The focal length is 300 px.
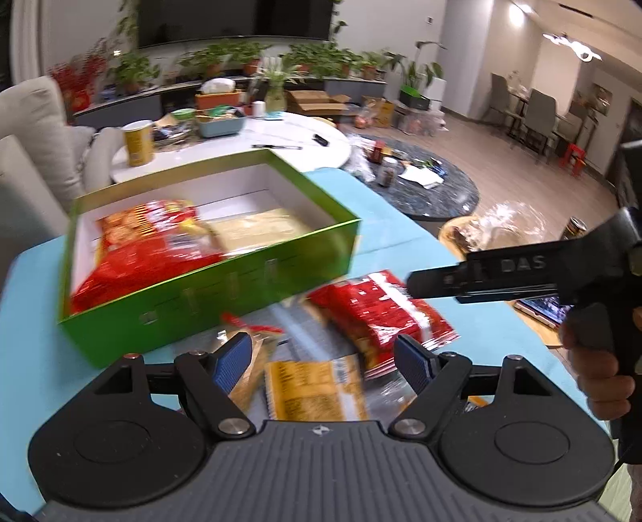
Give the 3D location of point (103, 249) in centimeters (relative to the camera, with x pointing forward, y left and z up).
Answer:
(26.0, 23.2, 2.0)

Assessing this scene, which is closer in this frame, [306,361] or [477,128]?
[306,361]

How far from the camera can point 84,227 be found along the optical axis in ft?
0.94

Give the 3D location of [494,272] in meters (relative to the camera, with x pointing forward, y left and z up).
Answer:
(0.121, -0.079, -0.002)

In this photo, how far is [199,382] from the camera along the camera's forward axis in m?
0.08

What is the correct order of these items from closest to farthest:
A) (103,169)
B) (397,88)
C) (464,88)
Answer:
(103,169) → (397,88) → (464,88)

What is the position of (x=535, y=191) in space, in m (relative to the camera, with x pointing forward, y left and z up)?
(2.197, -1.988, 0.711)

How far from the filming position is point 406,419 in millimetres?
63

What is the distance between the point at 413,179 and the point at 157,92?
1882 mm

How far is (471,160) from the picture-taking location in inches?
92.13

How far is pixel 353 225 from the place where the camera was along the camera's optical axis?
27.8 centimetres

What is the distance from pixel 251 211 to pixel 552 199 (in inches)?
115.98

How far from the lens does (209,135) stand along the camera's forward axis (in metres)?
0.84

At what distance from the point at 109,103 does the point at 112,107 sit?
1.32 inches

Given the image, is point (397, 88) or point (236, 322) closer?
point (236, 322)

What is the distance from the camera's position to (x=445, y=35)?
2.86 meters

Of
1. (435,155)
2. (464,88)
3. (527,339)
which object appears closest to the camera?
(527,339)

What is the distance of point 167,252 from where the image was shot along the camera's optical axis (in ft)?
0.68

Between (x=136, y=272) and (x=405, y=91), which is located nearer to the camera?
(x=136, y=272)

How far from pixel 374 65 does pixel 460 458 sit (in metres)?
3.06

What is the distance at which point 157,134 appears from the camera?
79.2 cm

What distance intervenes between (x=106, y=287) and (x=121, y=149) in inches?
34.84

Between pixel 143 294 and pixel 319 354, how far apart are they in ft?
0.49
